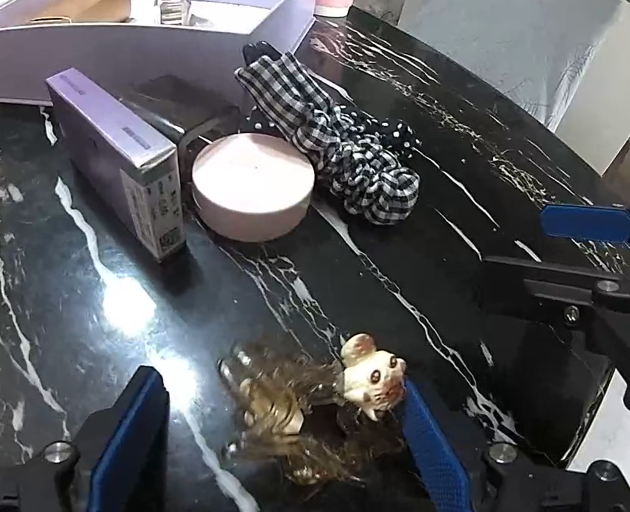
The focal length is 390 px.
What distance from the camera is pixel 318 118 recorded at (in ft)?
0.51

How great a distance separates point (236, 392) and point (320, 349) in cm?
3.5

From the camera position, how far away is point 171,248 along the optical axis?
142mm

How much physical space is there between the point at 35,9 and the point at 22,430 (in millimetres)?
319

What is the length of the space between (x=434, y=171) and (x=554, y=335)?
0.11 metres

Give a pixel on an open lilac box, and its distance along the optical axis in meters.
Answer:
(150, 41), 0.160 meters

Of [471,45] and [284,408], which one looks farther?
[471,45]

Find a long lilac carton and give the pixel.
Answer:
(124, 162)

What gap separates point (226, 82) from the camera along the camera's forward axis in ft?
0.57

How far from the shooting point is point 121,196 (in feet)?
0.43

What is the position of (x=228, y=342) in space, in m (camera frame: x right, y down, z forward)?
(-0.030, 0.030, 0.131)

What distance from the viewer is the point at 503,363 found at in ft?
0.48

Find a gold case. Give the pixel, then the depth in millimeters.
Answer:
[98, 2], 224 millimeters

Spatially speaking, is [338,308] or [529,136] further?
[529,136]

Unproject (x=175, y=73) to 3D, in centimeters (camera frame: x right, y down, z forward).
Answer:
(-6.8, -9.3, 17.4)

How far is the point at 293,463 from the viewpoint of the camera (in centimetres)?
10.4

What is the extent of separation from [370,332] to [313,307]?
23 mm

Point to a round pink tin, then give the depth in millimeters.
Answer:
(253, 184), 148 millimeters

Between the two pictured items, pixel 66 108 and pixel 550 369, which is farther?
pixel 550 369

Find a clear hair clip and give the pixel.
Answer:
(304, 413)

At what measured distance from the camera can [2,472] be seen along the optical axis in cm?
5.6

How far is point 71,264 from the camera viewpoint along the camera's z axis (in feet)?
0.45
